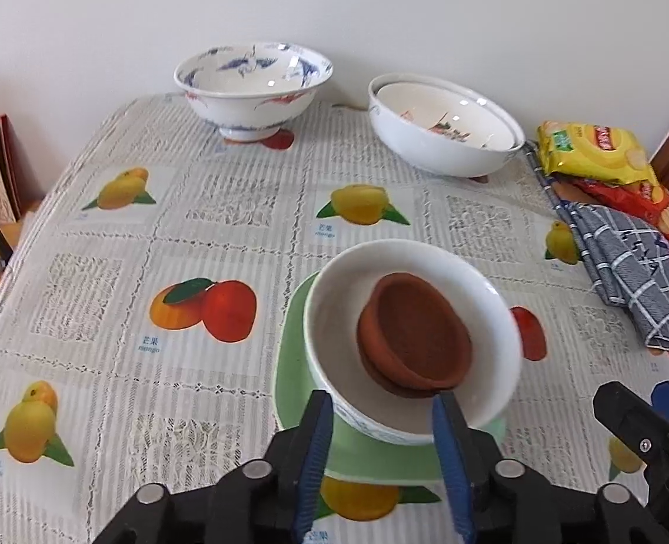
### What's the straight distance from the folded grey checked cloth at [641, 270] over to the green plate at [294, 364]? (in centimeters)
about 36.0 cm

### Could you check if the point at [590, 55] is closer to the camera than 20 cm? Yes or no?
no

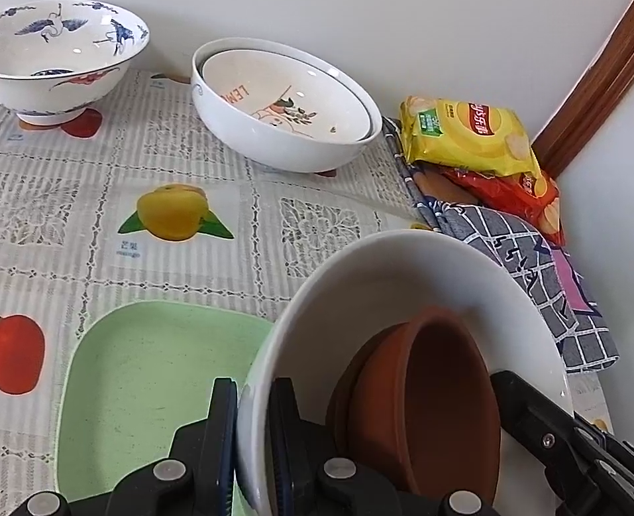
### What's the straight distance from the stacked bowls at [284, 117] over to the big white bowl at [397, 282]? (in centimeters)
about 34.4 cm

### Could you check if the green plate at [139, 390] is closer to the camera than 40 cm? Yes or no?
yes

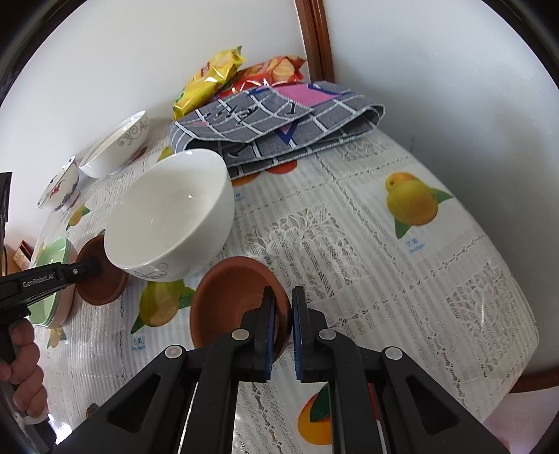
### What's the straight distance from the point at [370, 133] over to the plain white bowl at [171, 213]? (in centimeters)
about 24.8 cm

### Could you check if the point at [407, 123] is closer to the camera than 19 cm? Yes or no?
no

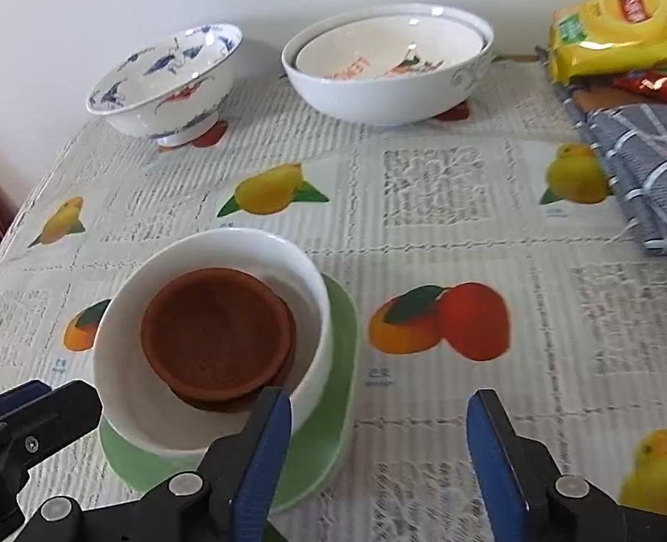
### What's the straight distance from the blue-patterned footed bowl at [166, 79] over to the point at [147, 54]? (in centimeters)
about 4.2 cm

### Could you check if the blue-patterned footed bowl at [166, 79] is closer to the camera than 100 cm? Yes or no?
yes

